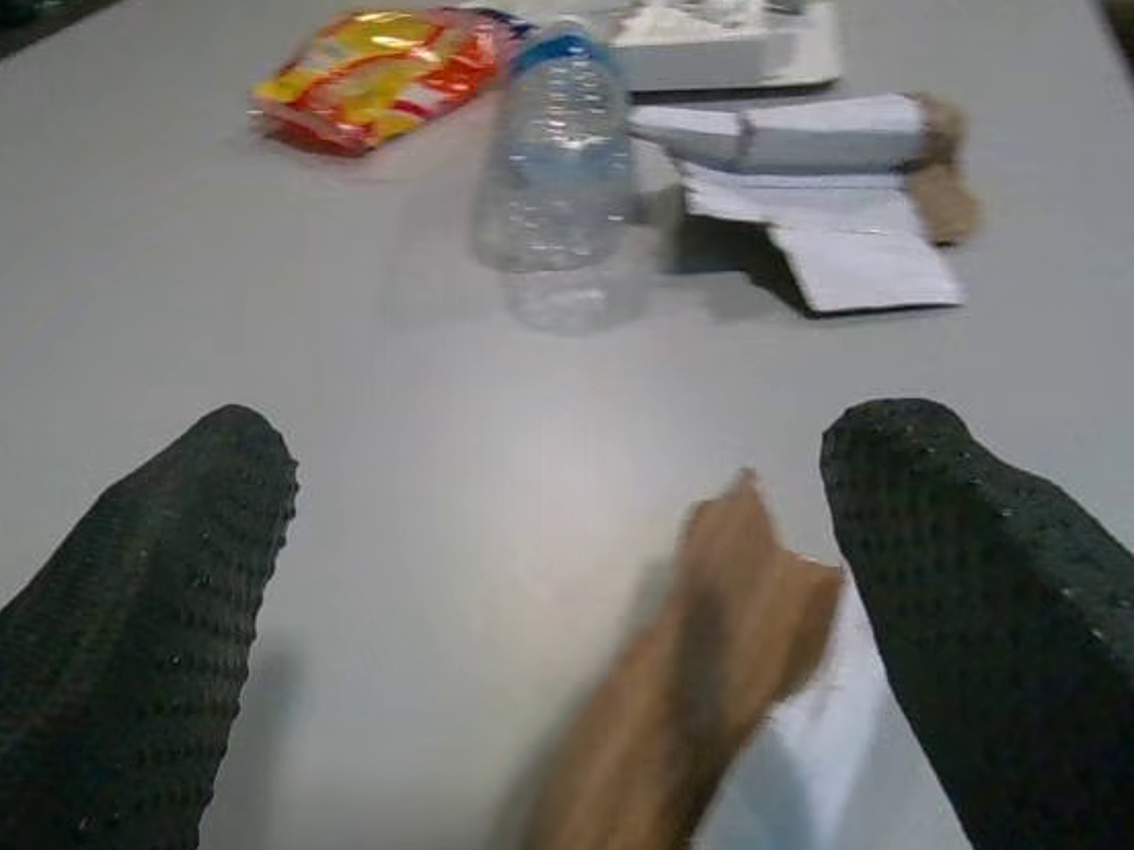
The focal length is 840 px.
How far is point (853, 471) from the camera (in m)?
0.093
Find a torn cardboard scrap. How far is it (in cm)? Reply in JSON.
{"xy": [734, 641], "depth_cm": 14.4}
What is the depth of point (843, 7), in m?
0.433
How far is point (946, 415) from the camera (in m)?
0.086
